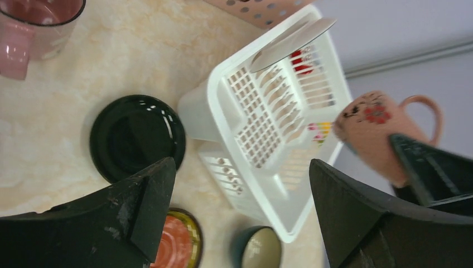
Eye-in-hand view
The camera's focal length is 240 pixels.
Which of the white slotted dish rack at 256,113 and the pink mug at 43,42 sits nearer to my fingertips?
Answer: The pink mug
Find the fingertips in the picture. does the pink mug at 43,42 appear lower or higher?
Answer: Higher
